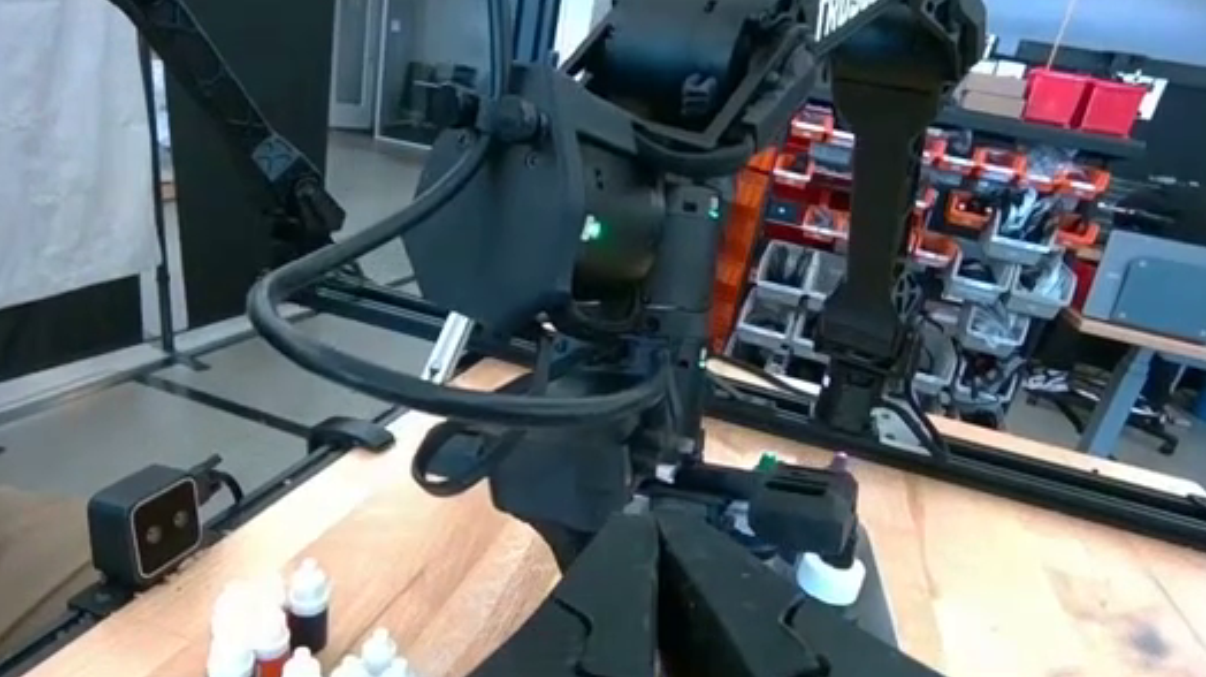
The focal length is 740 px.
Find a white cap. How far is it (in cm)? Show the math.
Location: (834, 583)
Opposite edges: (798, 577), (862, 584)
Size in the image = √((862 - 798)² + (584 - 577)²) = 64 px
Actual size ≈ 2.9 cm
Depth = focal length · actual size / size in the image = 740 · 2.9 / 64 = 33.5 cm
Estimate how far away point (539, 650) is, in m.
0.06
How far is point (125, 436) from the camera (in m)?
2.05
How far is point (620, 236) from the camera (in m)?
0.24
